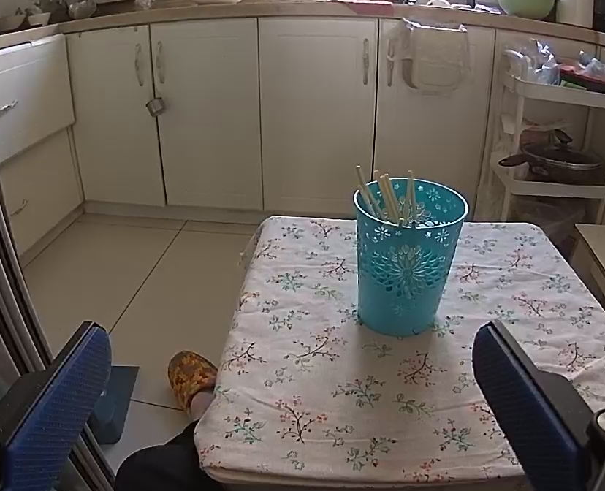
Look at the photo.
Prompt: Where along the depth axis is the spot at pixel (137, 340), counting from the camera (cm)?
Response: It's 111.0 cm away.

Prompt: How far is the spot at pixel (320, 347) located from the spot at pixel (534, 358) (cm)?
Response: The distance is about 25.9 cm.

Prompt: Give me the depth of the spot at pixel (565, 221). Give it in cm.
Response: I'd estimate 121.8 cm.

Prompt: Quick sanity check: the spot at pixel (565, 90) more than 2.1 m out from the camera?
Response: no

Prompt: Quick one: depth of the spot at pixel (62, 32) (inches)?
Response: Depth: 50.2 in.

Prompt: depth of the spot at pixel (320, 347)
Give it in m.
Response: The depth is 0.514 m.

